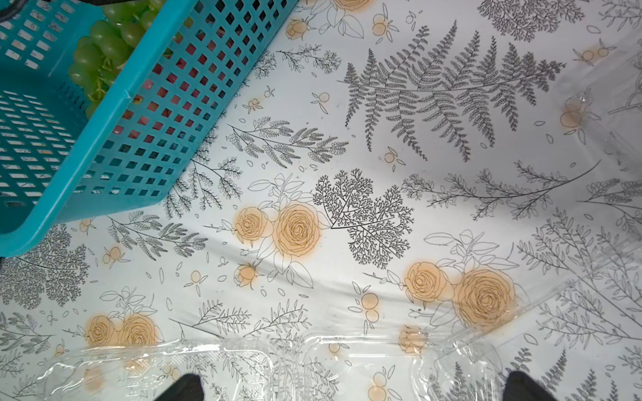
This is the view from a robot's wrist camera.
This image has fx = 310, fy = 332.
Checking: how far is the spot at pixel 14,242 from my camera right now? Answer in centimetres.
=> 18.9 cm.
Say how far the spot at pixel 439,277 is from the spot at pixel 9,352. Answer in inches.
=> 16.4 in.
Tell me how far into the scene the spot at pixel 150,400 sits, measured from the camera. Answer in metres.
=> 0.272 m.
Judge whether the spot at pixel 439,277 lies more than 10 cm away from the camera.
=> Yes.
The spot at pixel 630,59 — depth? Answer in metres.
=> 0.192 m.
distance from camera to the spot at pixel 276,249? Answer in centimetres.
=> 25.4 cm.
